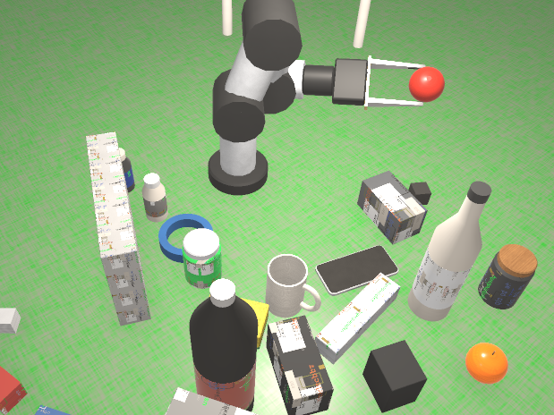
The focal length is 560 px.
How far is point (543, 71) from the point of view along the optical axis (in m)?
1.578

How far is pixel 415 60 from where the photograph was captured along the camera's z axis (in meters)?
1.585

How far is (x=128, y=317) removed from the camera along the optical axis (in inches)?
37.49

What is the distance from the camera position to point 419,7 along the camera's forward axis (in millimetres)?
1796

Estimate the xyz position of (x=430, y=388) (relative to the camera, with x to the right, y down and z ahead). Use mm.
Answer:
(250, 297, 919)

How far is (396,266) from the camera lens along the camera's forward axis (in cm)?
107.5

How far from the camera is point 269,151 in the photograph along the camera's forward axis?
50.87 inches

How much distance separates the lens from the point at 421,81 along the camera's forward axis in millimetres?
1060

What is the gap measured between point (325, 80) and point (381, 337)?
49.3 cm

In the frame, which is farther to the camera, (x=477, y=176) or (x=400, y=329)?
(x=477, y=176)

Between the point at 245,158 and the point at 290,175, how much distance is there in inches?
5.25

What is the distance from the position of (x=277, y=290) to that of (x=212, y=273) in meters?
0.129

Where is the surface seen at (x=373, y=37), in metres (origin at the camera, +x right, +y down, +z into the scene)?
(0.285, -0.503, 1.659)

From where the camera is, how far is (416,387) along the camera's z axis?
0.854 m

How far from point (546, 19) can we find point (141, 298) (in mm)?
1568

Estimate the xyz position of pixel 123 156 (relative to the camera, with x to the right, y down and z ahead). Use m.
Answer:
(-0.307, -0.103, 1.122)

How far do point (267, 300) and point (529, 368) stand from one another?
460 millimetres

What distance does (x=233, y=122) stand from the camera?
1.055 m

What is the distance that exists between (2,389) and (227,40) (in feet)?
3.639
